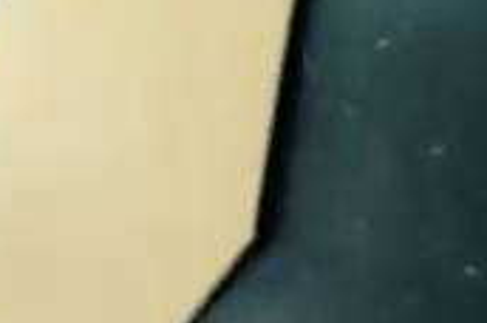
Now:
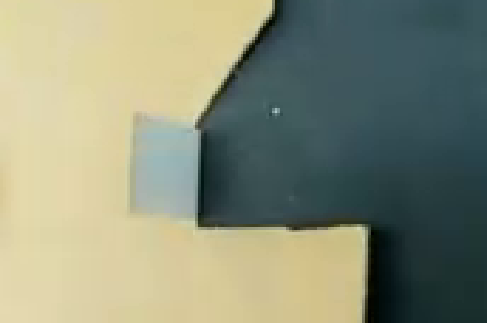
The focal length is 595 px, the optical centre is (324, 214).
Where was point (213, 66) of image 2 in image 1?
[176, 285]
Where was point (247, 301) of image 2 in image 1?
out of view
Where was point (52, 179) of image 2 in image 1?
out of view
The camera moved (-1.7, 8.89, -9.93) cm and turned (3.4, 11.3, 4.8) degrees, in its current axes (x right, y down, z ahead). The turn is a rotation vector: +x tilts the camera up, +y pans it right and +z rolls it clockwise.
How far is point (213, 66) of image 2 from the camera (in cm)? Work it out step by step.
Match in image 1: (176, 285)
Lens distortion: too large to triangulate
Estimated depth ≈ 23.0 cm
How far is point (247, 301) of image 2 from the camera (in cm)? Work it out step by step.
Match in image 1: out of view, so can't triangulate
Estimated depth ≈ 21.1 cm
